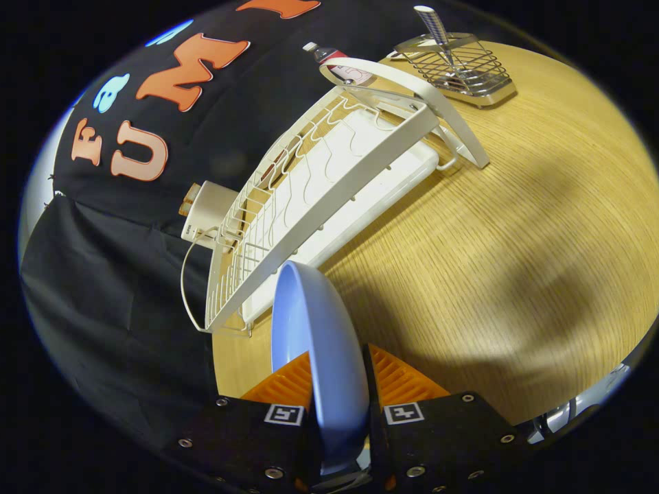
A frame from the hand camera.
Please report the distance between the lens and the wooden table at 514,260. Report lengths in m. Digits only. 0.091
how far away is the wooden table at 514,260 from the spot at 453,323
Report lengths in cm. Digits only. 5.4
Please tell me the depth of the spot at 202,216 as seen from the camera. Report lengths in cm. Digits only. 47.2
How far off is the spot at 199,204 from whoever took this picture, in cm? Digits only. 46.8
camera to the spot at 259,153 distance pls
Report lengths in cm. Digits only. 68.0
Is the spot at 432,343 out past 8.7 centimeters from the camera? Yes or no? Yes.
